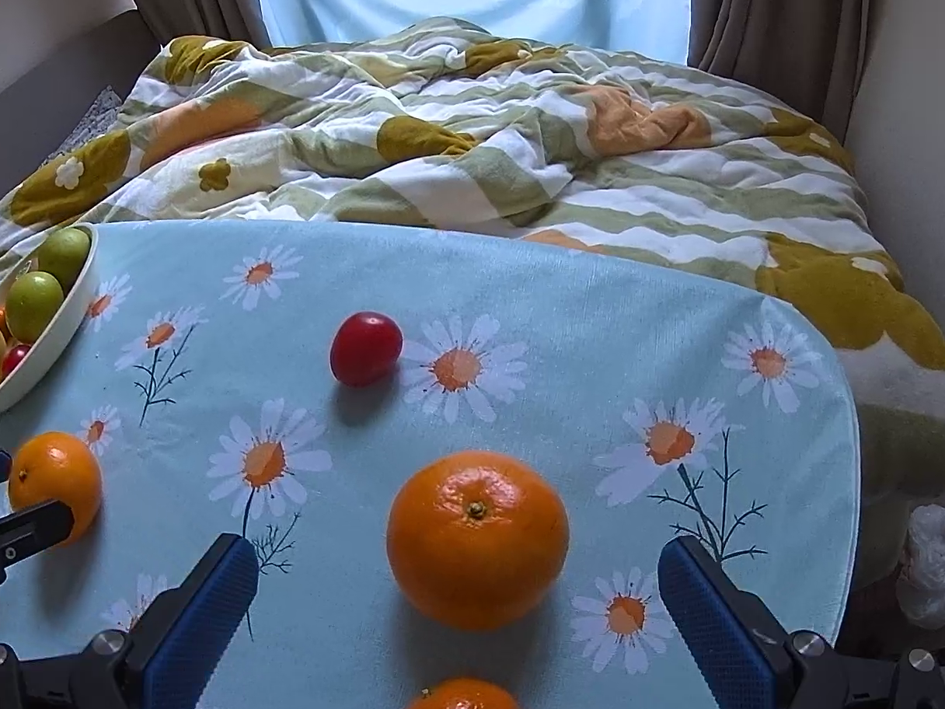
To back away from the green apple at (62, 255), should the gripper move toward the left or right side of the image?
Answer:
right
Which way, rightward or leftward in the camera's view, must the green apple be slid to knock into the orange at (476, 525)?
Answer:
rightward
If this photo were flipped left to right, which half would the part of the bowl at (57, 333) appear in, left or right?
Answer:
right
Would a stick that only spans the distance from the camera to the orange at (476, 525) be long enough to touch the green apple from the camera?
Answer:
no
